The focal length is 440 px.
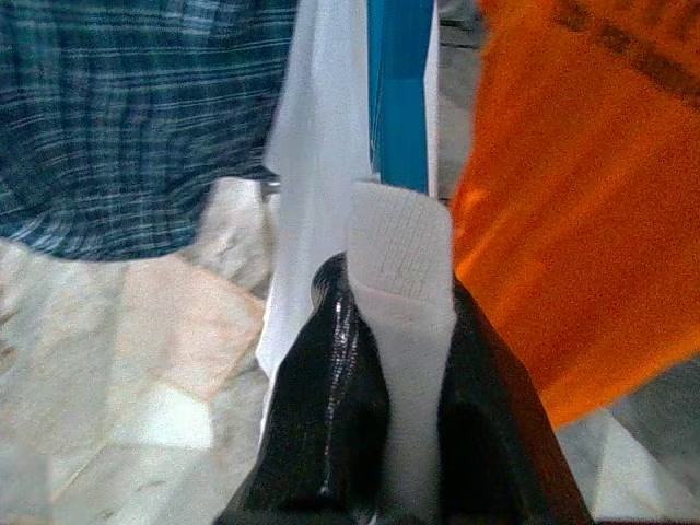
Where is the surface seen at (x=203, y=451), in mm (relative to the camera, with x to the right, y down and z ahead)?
(-232, 303, 703)

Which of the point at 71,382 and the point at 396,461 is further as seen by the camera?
the point at 71,382

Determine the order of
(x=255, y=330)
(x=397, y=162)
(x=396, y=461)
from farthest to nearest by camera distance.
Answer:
(x=255, y=330) → (x=397, y=162) → (x=396, y=461)

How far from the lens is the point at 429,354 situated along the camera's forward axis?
0.197 feet

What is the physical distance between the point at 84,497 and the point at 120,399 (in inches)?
5.63

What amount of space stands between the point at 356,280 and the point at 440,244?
0.044ft

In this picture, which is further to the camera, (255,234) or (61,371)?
(255,234)

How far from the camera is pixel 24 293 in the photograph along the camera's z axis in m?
0.823

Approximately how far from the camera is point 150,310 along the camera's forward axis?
0.819 meters

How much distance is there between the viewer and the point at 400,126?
0.279 ft

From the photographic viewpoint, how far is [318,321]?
0.062m

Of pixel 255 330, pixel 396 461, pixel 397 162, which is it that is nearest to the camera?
pixel 396 461

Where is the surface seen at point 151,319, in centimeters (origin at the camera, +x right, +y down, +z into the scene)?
(-36.4, 11.0, 81.1)

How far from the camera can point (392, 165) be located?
0.081m

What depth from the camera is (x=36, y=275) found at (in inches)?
33.20

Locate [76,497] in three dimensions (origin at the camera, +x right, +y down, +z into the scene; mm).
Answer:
(-409, 353, 661)

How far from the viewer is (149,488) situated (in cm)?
67.0

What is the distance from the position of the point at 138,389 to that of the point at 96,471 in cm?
12.9

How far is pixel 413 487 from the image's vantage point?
0.197 ft

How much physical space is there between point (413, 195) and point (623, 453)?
89.7cm

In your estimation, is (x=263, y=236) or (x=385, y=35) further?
(x=263, y=236)

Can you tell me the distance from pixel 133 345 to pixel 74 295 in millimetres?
160

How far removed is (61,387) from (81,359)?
0.170 feet
